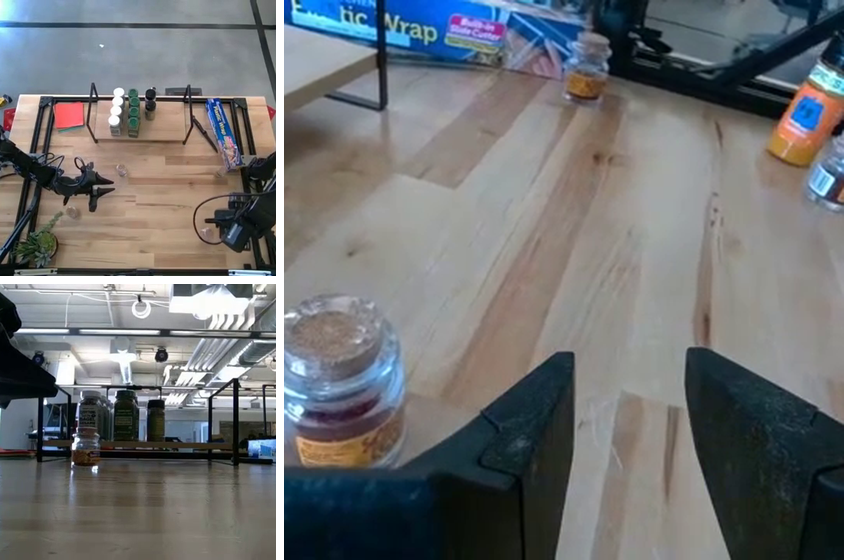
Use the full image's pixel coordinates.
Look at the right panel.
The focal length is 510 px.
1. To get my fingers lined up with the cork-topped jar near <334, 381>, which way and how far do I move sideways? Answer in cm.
8.2 cm to the left, roughly.
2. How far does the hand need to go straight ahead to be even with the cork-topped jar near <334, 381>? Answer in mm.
31 mm more.
